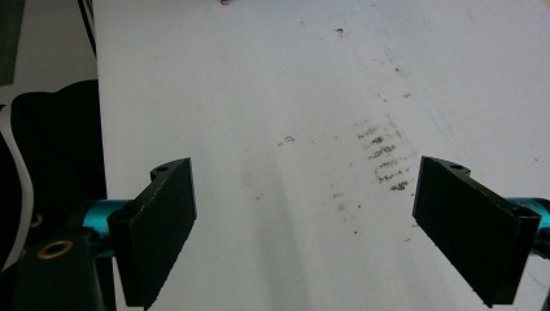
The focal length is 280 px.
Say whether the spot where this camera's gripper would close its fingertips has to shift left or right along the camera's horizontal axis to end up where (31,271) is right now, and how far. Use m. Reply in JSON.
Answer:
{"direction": "left", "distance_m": 0.055}

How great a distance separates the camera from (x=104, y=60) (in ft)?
0.948

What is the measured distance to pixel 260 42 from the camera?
298mm

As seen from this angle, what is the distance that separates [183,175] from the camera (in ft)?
0.312

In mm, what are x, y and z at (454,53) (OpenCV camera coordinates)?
(190, -108, 293)

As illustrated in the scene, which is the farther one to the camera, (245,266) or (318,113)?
(318,113)

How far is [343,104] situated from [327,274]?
152mm

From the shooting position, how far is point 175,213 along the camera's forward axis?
87 mm

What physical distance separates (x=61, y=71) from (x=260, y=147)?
4.431 feet

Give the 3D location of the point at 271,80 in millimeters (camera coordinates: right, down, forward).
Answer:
(-2, -74, 279)

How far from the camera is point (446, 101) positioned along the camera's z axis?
270mm

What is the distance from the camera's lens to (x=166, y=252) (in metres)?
0.080

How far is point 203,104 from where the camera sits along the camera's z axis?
0.268 meters

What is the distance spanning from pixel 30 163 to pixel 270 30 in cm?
32.2

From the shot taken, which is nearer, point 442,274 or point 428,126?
point 442,274

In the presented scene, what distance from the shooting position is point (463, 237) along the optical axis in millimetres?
79

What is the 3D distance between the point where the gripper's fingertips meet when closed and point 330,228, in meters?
0.127

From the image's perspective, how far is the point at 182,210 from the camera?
9.2cm

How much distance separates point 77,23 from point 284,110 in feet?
4.949

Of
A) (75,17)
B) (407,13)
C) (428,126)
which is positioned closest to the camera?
(428,126)

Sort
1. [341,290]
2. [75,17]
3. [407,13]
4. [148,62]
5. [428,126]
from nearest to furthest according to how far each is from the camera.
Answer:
[341,290] → [428,126] → [148,62] → [407,13] → [75,17]

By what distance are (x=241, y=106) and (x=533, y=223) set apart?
231 millimetres

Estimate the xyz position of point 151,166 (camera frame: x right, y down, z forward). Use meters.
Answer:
(-0.107, 0.009, 0.244)

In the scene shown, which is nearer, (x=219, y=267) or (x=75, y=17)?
(x=219, y=267)

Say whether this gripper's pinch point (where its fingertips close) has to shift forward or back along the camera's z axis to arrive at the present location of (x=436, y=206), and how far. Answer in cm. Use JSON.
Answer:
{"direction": "back", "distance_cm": 2.2}

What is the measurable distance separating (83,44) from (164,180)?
152.0cm

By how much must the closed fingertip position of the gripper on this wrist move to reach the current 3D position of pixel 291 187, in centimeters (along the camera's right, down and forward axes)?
(0.6, 1.8, 12.5)
